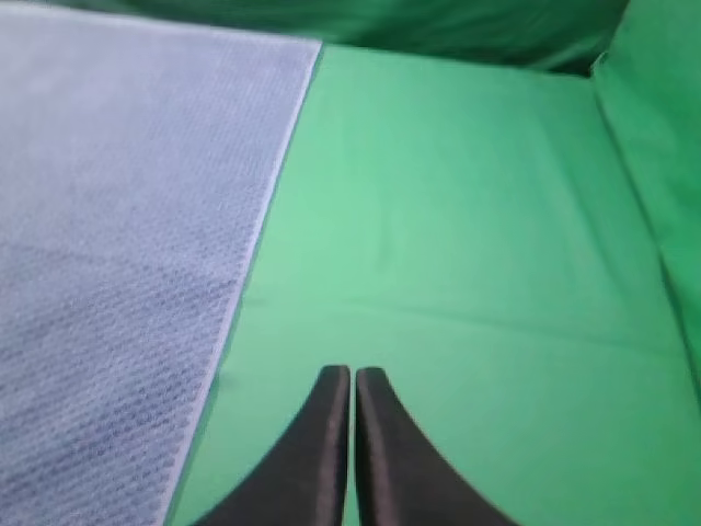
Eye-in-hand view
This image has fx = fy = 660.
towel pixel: (122, 219)
